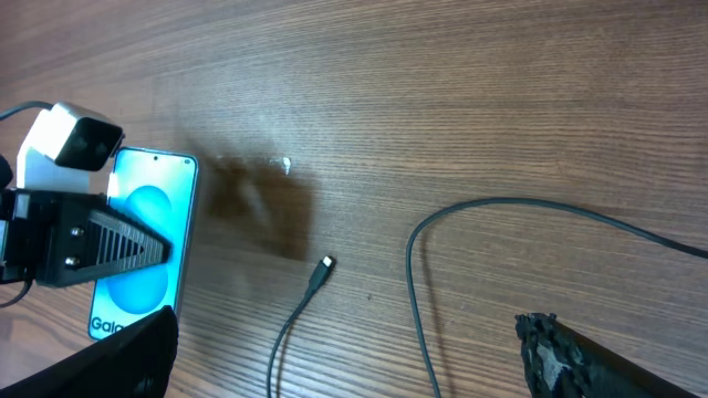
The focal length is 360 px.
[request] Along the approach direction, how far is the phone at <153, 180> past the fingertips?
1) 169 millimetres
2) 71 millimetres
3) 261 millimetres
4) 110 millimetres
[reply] 1) 169 millimetres
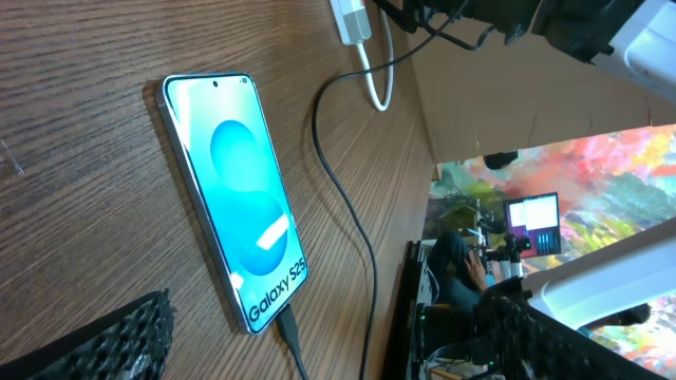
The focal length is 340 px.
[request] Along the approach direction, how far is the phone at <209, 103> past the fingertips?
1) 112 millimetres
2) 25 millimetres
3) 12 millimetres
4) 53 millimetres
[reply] 1) 112 millimetres
